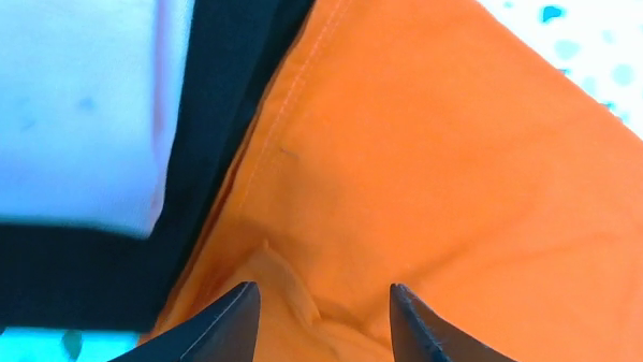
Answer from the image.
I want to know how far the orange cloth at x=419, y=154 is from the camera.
about 21.9 cm

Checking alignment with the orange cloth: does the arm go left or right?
right

